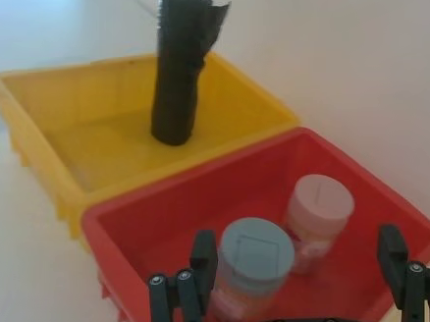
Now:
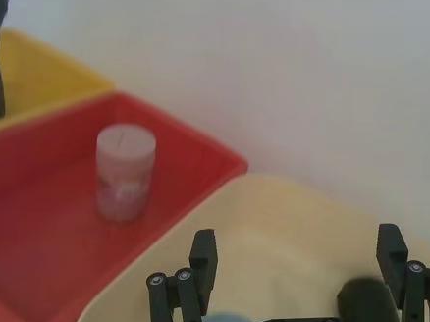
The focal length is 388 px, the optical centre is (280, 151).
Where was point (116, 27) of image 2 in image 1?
[286, 88]
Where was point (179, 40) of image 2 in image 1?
[350, 113]
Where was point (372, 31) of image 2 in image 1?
out of view
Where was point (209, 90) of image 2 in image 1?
[373, 168]
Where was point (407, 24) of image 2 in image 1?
out of view
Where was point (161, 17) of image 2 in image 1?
[336, 87]
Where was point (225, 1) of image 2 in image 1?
[414, 84]
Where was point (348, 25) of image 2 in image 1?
out of view
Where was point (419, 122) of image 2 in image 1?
out of view
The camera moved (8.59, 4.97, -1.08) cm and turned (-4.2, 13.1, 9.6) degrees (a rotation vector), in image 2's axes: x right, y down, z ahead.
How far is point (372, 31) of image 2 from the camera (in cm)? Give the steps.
Same point in image 1: out of view, so can't triangulate
Depth by eye ~ 34.5 cm
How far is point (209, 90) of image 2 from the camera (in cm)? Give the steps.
Same point in image 1: (373, 168)
Lens distortion: small
Without the rotation = (373, 168) rotated by (4.2, -13.1, -9.6) degrees = (282, 131)
Parallax in x = 282 - 209 = 73 px
Pixels from centre = 282 - 280 = 2 px
Depth = (focal length * move right - pixels from centre * move ahead) / parallax = (388 * 8.59 - 2 * (-1.08)) / 73 = (3332.92 - (-2.16)) / 73 = 3335.08 / 73 = 45.7 cm
